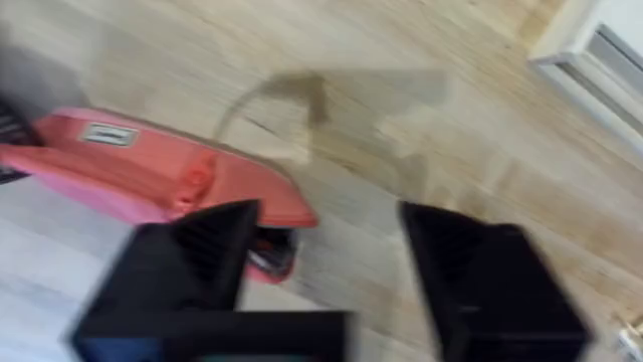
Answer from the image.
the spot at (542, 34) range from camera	0.346 m
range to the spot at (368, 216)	0.363 m
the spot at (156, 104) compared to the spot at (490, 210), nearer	The spot at (156, 104)
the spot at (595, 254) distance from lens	0.397 m
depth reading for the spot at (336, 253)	0.366 m
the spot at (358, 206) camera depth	0.360 m
